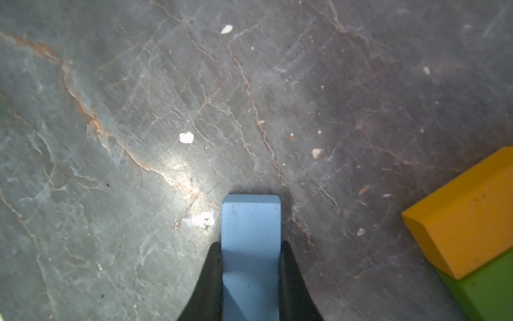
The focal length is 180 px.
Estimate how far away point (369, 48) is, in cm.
9.5
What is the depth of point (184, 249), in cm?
10.3
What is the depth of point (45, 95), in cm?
10.5
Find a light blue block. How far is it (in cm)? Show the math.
Location: (250, 213)
Endpoints: (222, 257), (279, 257)
Apparent size = 279 − 222 = 57 px
Physical size ≈ 2.6 cm
Depth = focal length × physical size / apparent size = 180 × 2.6 / 57 = 8.2 cm
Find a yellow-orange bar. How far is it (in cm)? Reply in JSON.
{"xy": [460, 222], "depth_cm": 8.1}
